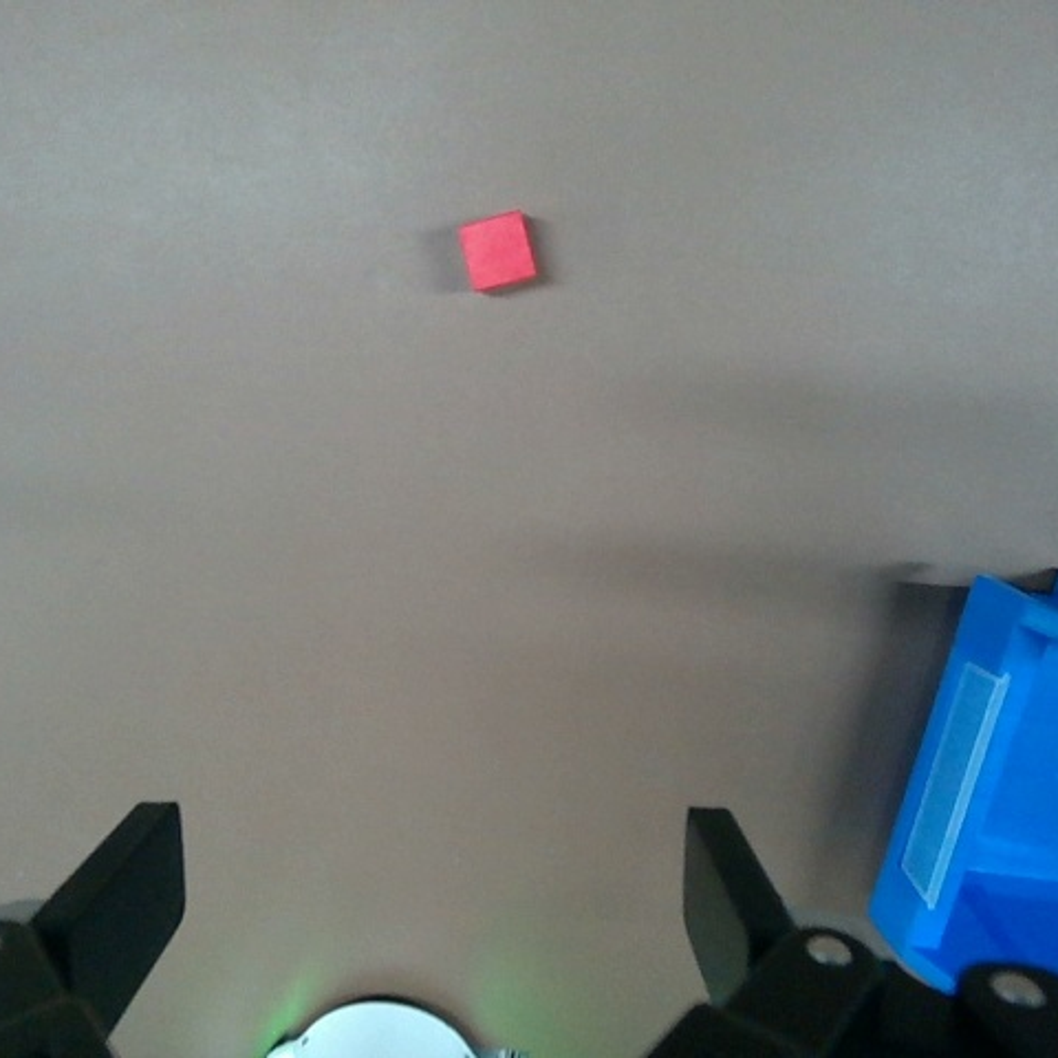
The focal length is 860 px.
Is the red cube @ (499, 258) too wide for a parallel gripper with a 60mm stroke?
nope
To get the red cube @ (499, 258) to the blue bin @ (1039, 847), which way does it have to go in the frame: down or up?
down
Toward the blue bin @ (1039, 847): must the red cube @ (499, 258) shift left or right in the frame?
right
